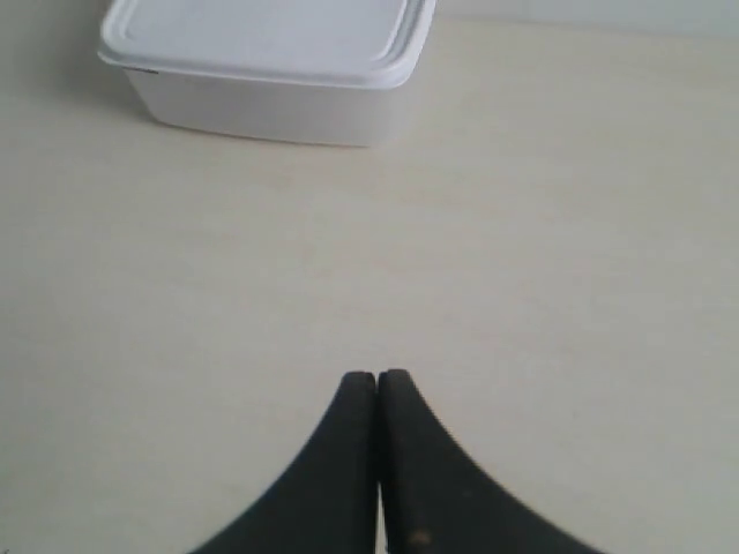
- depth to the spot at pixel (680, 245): 30.4 centimeters
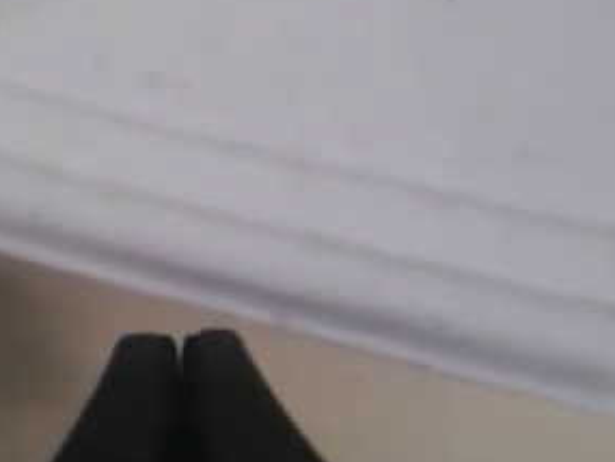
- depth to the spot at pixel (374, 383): 15.4 centimeters
